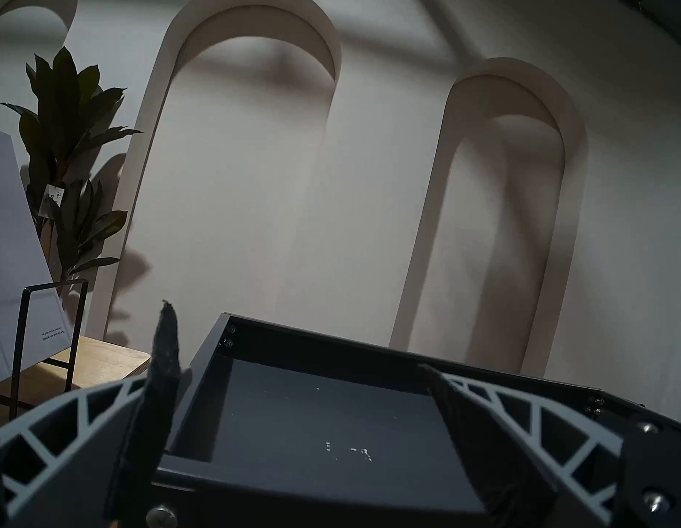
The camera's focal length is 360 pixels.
**Checking: how far is point (241,306) from point (197,57)? [centimeters]**
About 124 cm

**Which of point (49,326) and point (197,57) is the camera farther from?**
Point (197,57)

**Point (241,306) — depth? [centimeters]**
About 165 cm

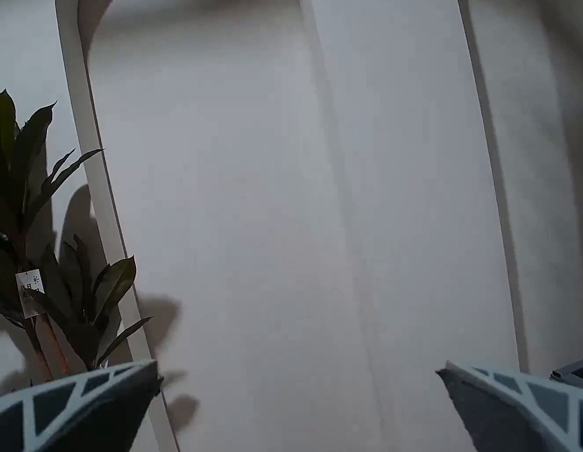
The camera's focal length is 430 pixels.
**Checking: how far is point (268,69) from point (74,284)? [centimeters]**
About 96 cm

**Which of point (48,293) and point (337,367) is the camera farther from?**
Point (337,367)

**Point (268,69) — depth? [centimeters]**
About 152 cm

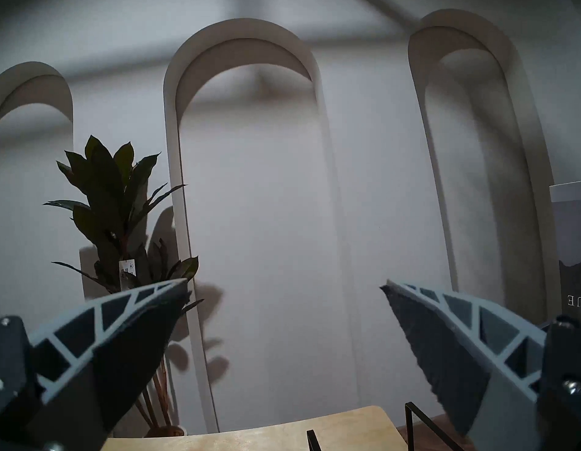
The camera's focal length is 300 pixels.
**Checking: how far is point (440,97) from point (32,193)? [centimeters]**
About 249 cm

**Point (82,150) — depth? [centimeters]**
About 135 cm

